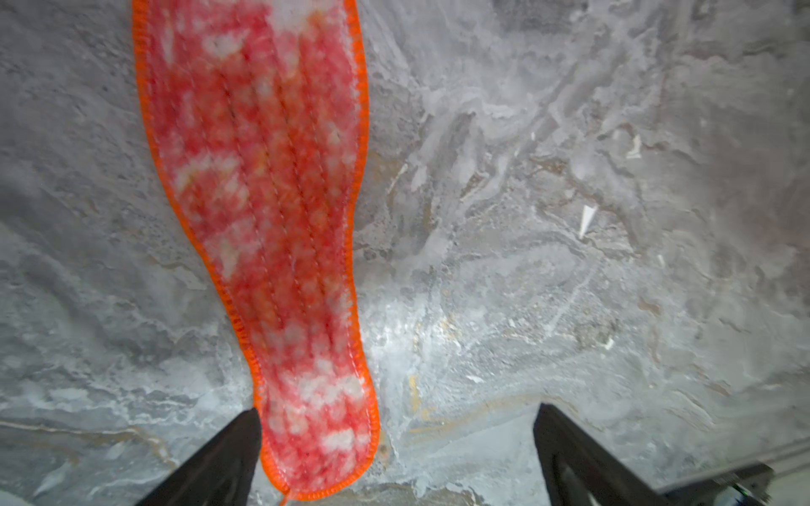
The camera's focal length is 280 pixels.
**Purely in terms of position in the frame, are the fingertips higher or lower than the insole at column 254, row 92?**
lower

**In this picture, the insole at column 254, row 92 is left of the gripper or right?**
left

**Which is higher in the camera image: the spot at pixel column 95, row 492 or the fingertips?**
the fingertips

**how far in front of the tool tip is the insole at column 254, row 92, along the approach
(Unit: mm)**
51

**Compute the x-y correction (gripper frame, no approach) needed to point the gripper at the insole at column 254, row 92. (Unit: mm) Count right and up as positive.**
(-50, 92)

